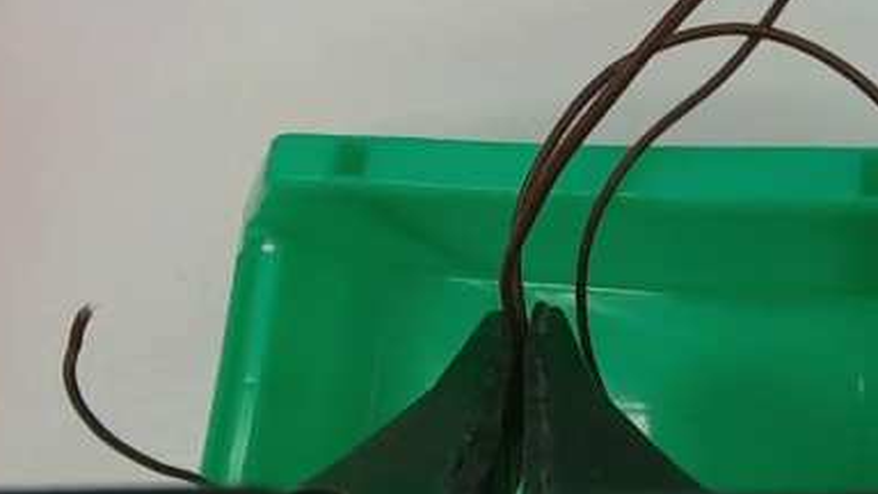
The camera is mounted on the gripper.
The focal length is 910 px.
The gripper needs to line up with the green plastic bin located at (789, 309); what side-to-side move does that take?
right 0.056m
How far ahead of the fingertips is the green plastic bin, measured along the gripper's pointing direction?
0.029m
